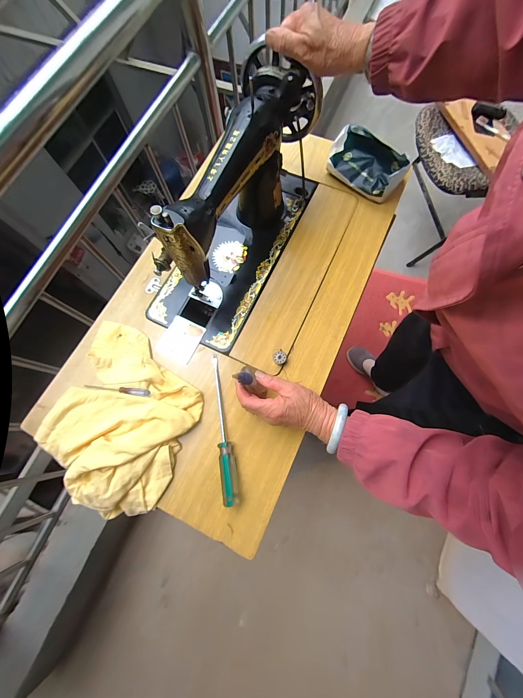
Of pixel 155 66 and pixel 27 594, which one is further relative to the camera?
pixel 155 66

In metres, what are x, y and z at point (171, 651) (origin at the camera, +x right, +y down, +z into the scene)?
(-0.315, 1.056, 0.921)

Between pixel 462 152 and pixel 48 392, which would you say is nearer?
pixel 48 392

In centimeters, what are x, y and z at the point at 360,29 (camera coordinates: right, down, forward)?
(12.5, -40.4, 33.4)

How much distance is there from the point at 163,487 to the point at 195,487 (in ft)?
0.156

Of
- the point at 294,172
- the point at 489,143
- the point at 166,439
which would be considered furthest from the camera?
the point at 489,143

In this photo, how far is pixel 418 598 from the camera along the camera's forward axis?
3.229 ft

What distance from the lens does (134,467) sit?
1.283 feet

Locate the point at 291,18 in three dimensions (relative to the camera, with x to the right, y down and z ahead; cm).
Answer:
(3.9, -43.6, 34.7)

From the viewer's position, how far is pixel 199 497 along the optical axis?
0.405m

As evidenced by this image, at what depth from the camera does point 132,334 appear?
47.4cm

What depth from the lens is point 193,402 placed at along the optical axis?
435mm

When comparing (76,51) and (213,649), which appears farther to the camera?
(213,649)

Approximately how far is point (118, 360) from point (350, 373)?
3.135ft

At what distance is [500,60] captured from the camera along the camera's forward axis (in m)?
0.272

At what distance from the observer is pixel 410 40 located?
0.303 metres

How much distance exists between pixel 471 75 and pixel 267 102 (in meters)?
0.252

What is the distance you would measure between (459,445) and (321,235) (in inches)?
16.54

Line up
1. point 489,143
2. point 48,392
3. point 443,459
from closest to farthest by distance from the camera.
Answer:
point 443,459, point 48,392, point 489,143

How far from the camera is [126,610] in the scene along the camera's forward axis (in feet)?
3.104

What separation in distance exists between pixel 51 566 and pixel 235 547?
857 mm

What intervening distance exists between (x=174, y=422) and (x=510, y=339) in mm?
403

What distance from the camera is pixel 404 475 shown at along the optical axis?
302mm
